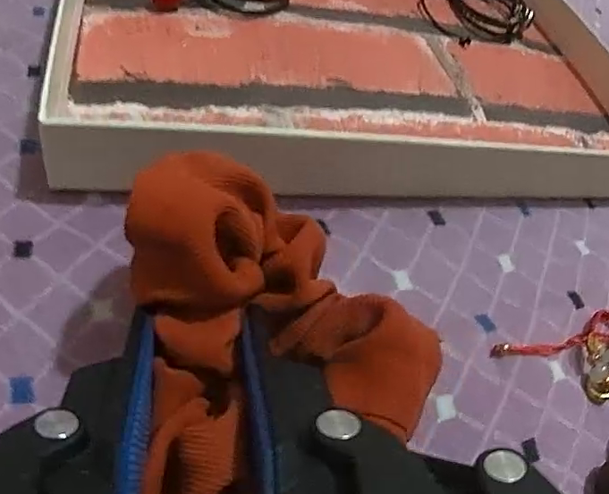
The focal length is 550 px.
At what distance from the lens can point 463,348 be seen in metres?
0.188

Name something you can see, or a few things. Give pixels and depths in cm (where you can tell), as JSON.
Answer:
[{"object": "shallow white tray", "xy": [372, 163], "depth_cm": 20.0}, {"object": "orange scrunchie", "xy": [229, 279], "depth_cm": 10.5}, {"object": "black cord bracelet", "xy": [484, 6]}]

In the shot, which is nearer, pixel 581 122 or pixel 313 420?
pixel 313 420

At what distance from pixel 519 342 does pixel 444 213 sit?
6.2 cm

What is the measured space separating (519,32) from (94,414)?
371 millimetres

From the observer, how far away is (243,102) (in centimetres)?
23.5

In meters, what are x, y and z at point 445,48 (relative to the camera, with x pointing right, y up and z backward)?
(0.088, 0.115, -0.309)

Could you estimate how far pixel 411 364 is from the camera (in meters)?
0.106

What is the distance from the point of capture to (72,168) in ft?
0.563

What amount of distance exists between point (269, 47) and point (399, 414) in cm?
21.0

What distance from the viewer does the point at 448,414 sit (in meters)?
0.172

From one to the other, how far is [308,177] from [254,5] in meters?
0.141

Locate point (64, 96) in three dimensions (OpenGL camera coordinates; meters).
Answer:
(-0.093, 0.058, -0.195)

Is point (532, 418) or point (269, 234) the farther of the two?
point (532, 418)

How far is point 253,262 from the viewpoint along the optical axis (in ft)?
0.365

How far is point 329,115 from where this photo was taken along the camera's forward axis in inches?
9.63

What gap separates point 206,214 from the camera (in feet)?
0.332

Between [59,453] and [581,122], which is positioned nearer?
[59,453]
